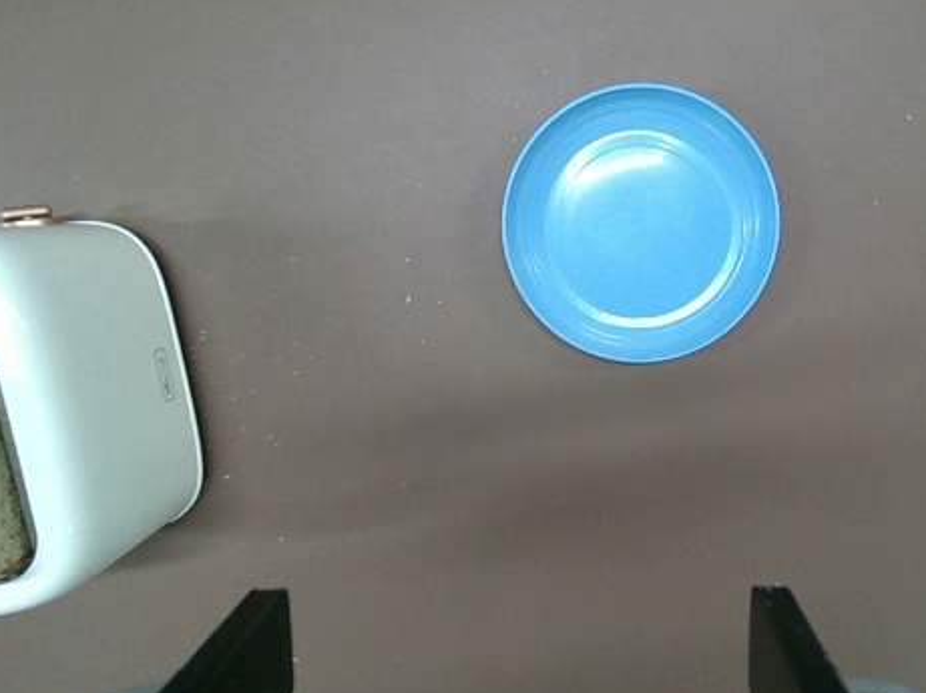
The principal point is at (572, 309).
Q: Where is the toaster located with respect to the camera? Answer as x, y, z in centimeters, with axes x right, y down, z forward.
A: (-30.3, -0.5, 43.9)
